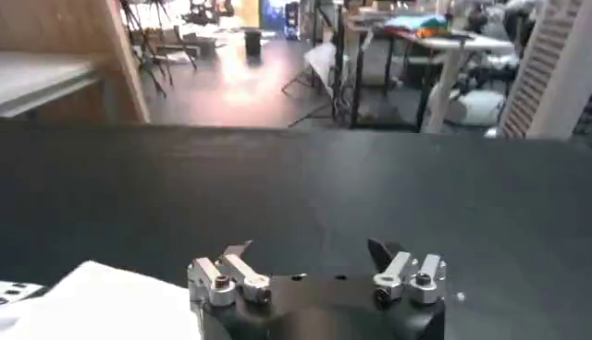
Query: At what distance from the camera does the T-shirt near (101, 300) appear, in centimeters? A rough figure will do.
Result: 23cm.
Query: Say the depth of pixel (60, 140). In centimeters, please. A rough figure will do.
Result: 48cm.
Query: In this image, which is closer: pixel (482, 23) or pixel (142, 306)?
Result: Pixel (142, 306).
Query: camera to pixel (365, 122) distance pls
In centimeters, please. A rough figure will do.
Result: 258cm.
